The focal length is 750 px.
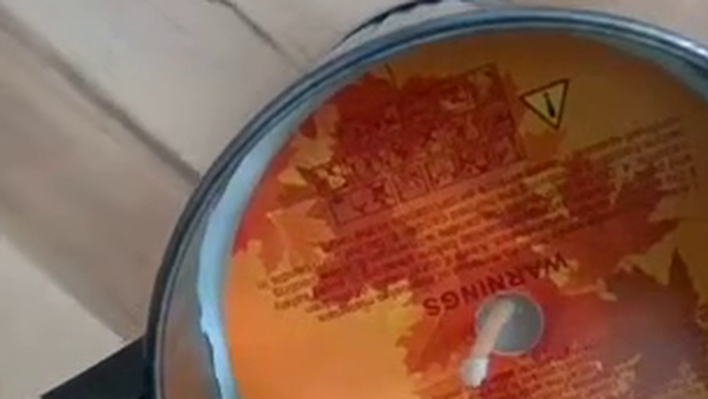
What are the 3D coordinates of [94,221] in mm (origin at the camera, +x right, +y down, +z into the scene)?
(-57, 5, 176)

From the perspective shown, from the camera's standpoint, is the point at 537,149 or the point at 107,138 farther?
the point at 107,138

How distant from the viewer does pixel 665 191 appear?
0.081 meters

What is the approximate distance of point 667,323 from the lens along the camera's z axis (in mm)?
86

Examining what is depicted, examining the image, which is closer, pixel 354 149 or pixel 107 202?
pixel 354 149

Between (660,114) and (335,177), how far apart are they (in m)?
0.036

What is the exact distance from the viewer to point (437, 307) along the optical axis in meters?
0.088

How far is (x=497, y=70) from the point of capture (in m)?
0.078

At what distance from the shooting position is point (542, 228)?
8.4cm

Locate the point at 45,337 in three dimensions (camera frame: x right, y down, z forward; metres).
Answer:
(-0.072, 0.033, 0.187)

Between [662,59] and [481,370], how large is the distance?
0.041 meters

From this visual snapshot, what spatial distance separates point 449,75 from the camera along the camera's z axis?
79 millimetres

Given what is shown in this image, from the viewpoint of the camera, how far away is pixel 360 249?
8.6 cm

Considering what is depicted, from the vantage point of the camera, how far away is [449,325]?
88 millimetres

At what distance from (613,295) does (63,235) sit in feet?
0.436
